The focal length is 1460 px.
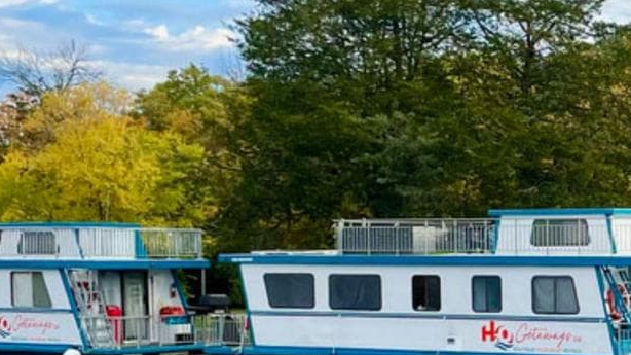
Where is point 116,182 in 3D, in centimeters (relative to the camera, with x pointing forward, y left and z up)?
(4914, 670, -17)

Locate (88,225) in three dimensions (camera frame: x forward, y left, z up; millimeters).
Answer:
(38817, 6029, -1285)

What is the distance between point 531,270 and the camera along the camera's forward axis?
33.3 m

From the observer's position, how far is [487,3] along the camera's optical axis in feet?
148

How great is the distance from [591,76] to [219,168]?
1336 centimetres

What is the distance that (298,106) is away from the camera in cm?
4649

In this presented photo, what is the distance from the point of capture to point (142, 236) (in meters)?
40.8

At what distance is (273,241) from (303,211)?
1376 millimetres

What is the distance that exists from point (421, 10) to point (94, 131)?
40.5ft

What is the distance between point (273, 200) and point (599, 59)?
1120 centimetres

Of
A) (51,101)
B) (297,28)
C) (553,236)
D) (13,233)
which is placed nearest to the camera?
(553,236)

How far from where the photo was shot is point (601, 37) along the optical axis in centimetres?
4505

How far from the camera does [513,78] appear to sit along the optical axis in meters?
45.5

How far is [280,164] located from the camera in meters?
46.9

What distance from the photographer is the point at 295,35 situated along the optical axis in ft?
155

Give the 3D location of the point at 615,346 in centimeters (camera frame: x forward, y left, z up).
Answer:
(3223, -658, -370)

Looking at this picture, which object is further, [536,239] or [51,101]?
[51,101]

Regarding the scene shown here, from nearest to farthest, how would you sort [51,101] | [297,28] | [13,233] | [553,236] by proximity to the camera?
1. [553,236]
2. [13,233]
3. [297,28]
4. [51,101]

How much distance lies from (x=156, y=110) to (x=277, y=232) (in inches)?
1158

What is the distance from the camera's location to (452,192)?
43590mm

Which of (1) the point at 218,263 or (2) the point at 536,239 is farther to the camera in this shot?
(1) the point at 218,263

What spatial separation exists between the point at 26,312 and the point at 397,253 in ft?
34.3
